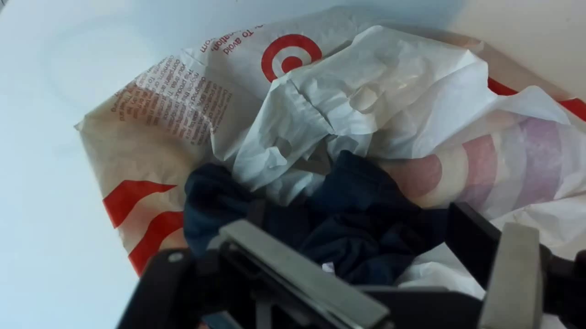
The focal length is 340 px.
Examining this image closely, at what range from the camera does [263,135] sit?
241mm

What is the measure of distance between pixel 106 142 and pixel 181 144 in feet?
0.18

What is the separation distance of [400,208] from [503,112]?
0.307 feet

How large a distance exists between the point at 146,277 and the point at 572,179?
0.850 ft

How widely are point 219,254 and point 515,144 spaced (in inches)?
8.62

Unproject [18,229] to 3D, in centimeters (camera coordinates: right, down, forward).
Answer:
(-30.5, 7.1, 37.4)

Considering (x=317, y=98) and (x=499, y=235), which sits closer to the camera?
(x=499, y=235)

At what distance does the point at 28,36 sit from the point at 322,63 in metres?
0.25

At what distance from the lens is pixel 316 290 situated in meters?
0.08

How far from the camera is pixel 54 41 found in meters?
0.28

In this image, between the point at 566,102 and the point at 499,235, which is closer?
the point at 499,235

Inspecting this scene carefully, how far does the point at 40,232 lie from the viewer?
0.37 meters

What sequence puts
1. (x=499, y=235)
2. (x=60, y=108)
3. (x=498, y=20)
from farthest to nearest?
(x=60, y=108), (x=498, y=20), (x=499, y=235)

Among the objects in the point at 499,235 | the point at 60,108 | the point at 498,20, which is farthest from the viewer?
the point at 60,108

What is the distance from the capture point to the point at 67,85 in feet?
0.97

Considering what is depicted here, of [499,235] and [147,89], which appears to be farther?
[147,89]

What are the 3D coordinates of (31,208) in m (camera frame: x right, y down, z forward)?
(-0.280, 0.045, 0.359)

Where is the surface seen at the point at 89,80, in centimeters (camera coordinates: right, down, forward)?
(-17.7, -7.4, 29.0)

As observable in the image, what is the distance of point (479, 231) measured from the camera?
0.14 metres

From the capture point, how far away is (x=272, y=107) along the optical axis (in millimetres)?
236

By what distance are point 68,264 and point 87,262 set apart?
2.5cm

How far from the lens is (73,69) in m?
0.29

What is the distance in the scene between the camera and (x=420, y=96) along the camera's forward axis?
233mm
